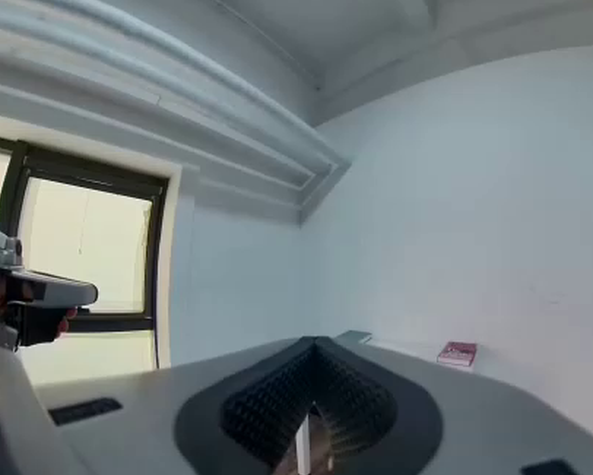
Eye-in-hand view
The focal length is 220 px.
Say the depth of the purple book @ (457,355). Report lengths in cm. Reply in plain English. In camera coordinates, the purple book @ (457,355) has a depth of 84.5 cm.
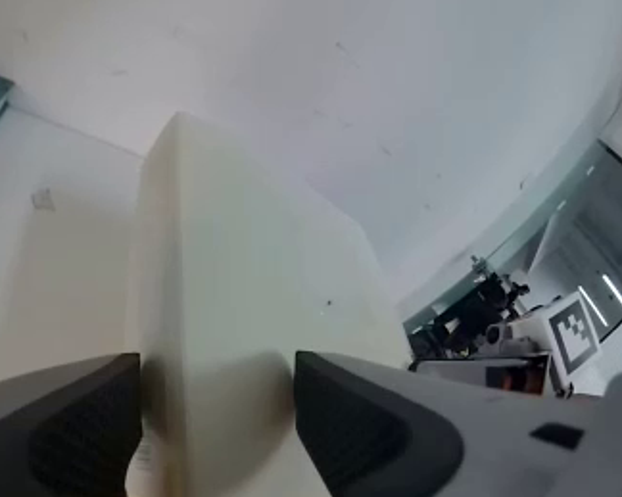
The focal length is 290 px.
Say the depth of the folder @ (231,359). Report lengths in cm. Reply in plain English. In camera coordinates, the folder @ (231,359) has a depth of 9.6 cm.
